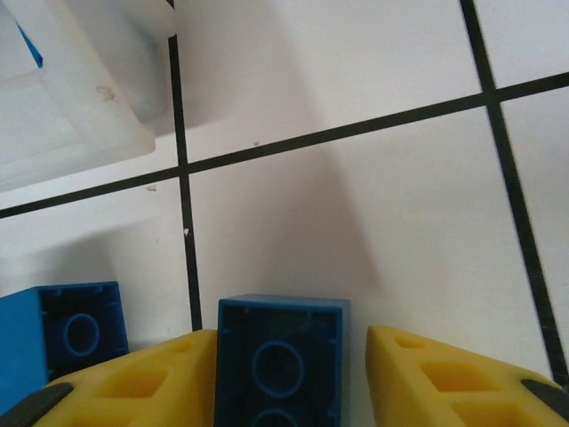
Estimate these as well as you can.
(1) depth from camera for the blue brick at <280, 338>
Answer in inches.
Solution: About 3.5 in.
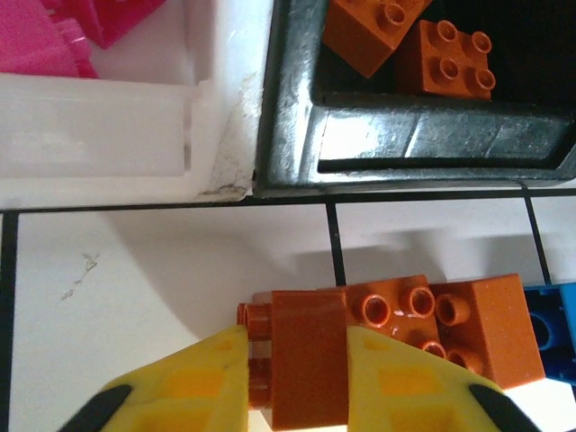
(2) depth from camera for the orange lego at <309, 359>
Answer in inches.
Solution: About 3.2 in.
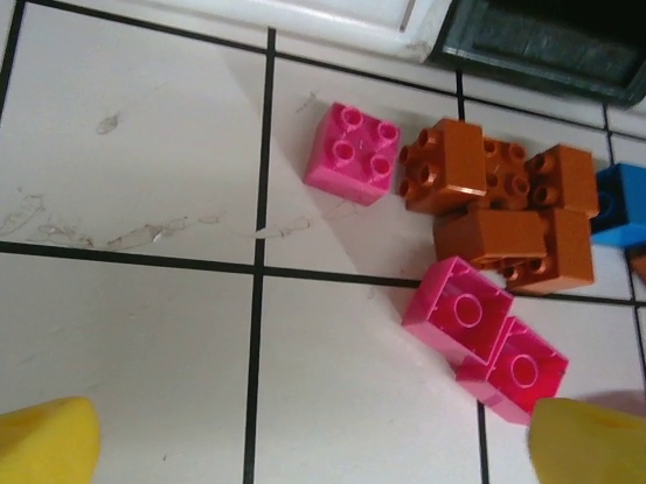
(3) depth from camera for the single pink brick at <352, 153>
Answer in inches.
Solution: About 7.2 in.
